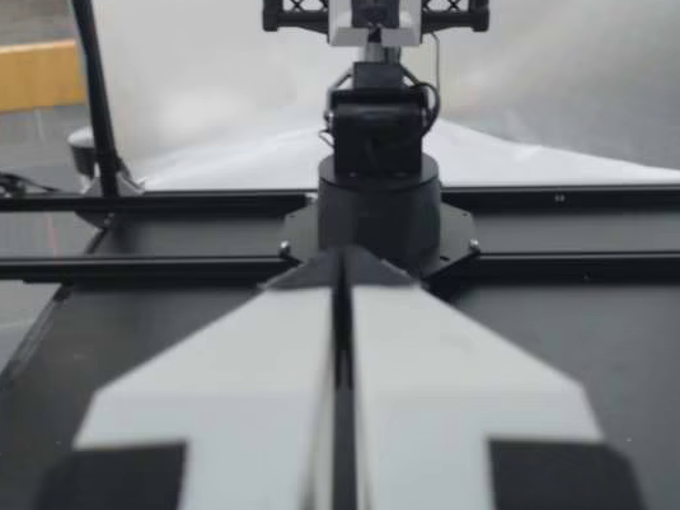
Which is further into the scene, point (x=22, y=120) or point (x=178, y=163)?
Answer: Point (x=22, y=120).
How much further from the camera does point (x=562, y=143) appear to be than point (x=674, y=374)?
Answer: 55.6 cm.
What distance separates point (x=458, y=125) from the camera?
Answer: 128.7 cm.
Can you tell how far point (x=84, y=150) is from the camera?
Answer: 111.2 cm.
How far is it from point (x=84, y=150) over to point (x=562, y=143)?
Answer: 68.8 cm.
